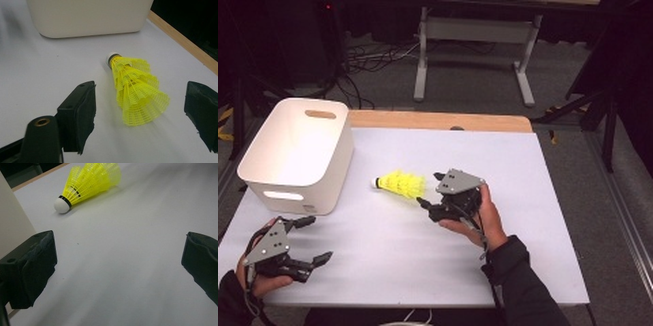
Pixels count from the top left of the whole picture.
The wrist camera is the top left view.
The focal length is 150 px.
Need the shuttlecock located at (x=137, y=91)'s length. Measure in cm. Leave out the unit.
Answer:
10.0
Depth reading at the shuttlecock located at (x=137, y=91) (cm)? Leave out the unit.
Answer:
18.2
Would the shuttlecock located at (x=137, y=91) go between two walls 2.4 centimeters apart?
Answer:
Nope.
